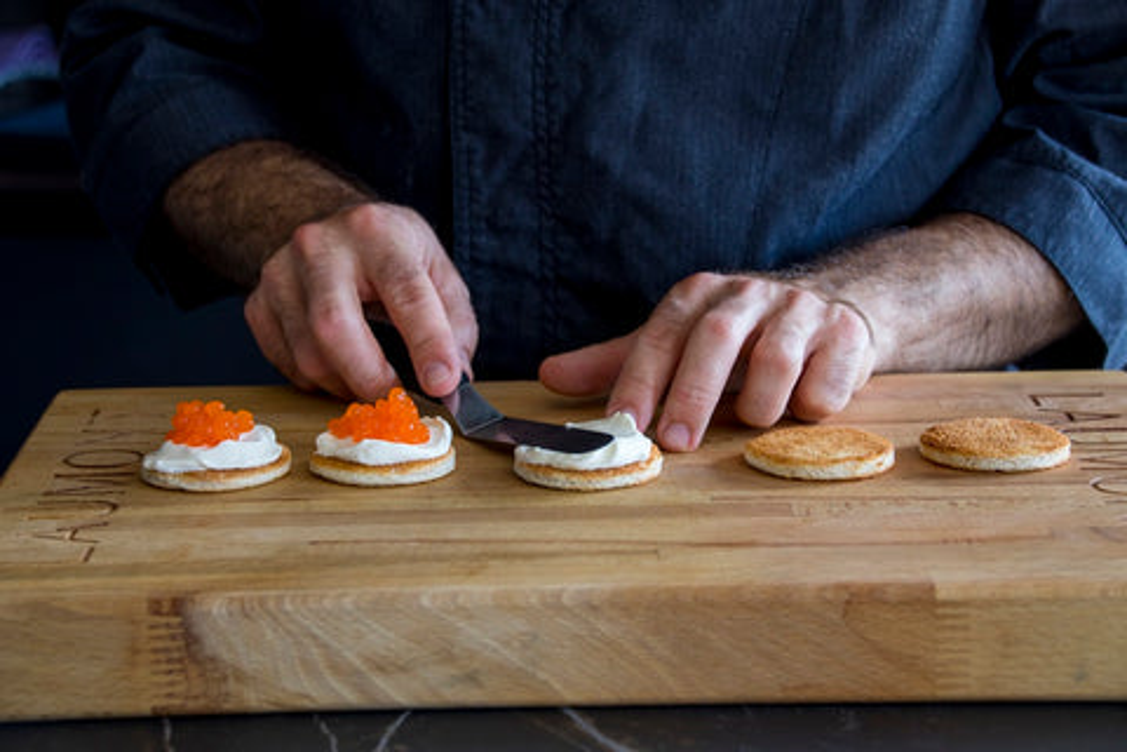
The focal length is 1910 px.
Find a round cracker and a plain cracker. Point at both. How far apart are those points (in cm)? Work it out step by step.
Round cracker: pixel (219, 475), depth ≈ 64.8 cm
Plain cracker: pixel (820, 452), depth ≈ 65.4 cm
Gap across the image ≈ 20.4 cm
Depth gap = 65.4 - 64.8 = 0.6 cm
Distance = √(gap across the image² + depth gap²) = √(20.4² + 0.6²) = 20.4 cm
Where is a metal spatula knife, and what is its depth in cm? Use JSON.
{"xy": [513, 428], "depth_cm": 68.7}
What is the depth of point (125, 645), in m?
0.564
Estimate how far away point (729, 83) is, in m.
0.769
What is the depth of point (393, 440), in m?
0.655
